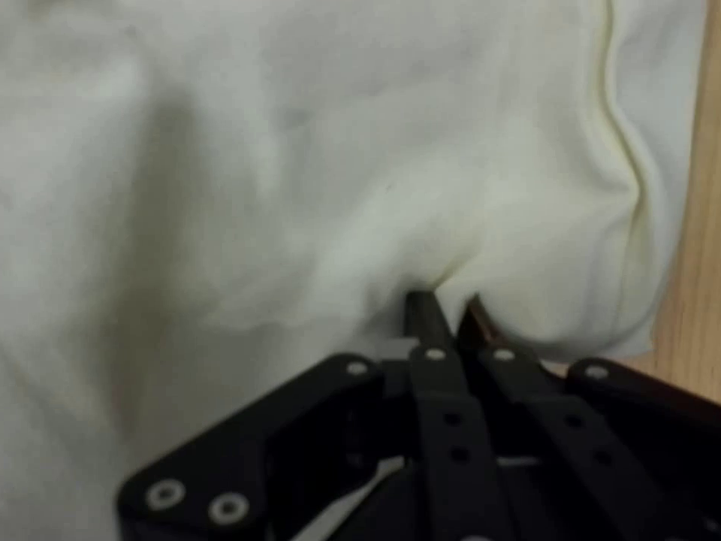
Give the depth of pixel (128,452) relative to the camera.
171 mm
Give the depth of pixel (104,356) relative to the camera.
172 mm
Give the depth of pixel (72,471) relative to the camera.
166 mm
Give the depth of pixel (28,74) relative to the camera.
158 mm
